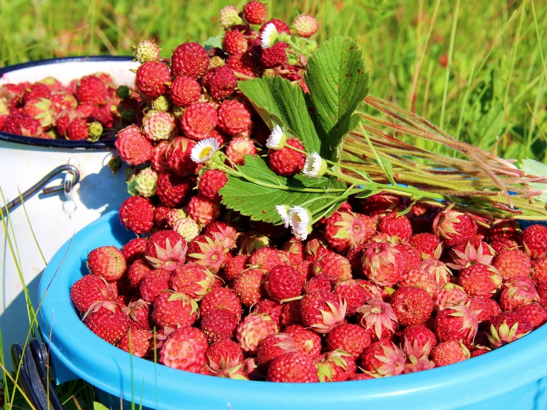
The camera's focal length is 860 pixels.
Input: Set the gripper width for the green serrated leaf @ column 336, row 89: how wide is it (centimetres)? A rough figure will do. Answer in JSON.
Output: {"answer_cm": 2}
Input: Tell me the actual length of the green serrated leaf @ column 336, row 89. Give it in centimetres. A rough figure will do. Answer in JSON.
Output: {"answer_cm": 4}
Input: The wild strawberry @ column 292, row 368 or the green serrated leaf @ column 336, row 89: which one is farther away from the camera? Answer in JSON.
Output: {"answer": "green serrated leaf"}
